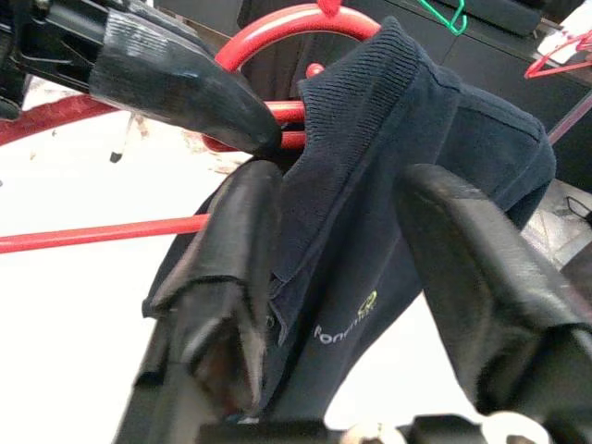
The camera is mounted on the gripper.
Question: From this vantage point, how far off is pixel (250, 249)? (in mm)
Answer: 66 mm

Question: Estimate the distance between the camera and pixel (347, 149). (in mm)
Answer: 133 mm

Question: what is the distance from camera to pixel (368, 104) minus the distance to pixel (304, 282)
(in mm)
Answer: -40 mm

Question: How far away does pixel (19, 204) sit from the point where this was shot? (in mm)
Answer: 930 mm

